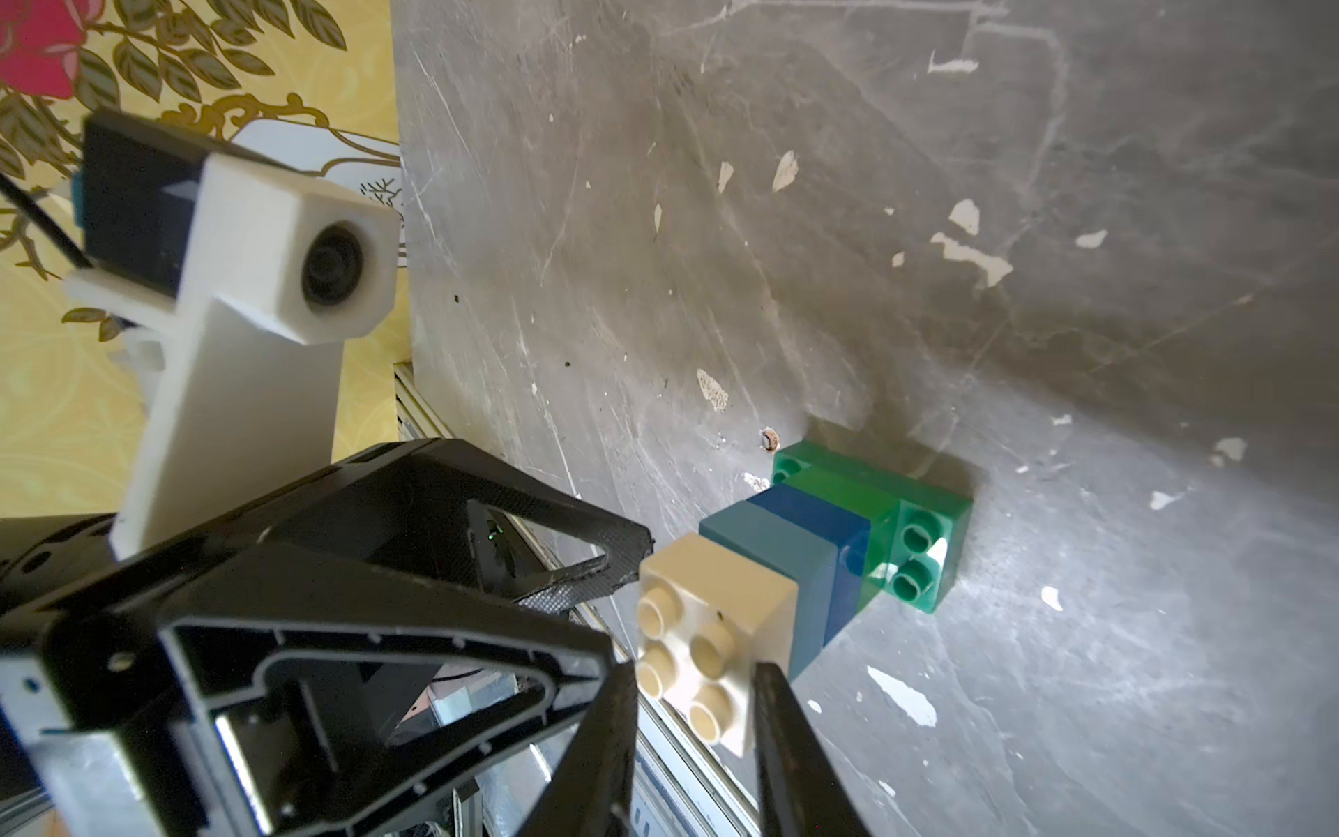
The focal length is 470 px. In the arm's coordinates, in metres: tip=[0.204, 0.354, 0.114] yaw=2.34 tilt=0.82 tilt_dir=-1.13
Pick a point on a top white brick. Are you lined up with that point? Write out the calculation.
Top white brick: pixel (715, 615)
Where the gripper would land if lowered vertically: (830, 580)
Offset right in the image ≈ -0.001 m
Offset up in the image ≈ 0.011 m, after correcting for the viewing angle (in raw pixels, the point is below the landing spot)
Image right, in the arm's axes = (cos(yaw), sin(yaw)) = (cos(2.34), sin(2.34)) = (-0.696, 0.718)
Image up, in the arm's axes = (-sin(yaw), cos(yaw)) = (-0.718, -0.696)
Move = offset right * image right + offset up * image up = -0.001 * (-0.696, 0.718) + 0.011 * (-0.718, -0.696) = (-0.007, -0.008) m
Goal = tip + move = (0.204, 0.354) + (-0.007, -0.008) = (0.197, 0.346) m
Distance to move = sqrt((-0.007)^2 + (-0.008)^2) = 0.011 m
Lined up (within 0.02 m)? 0.011 < 0.02, so yes
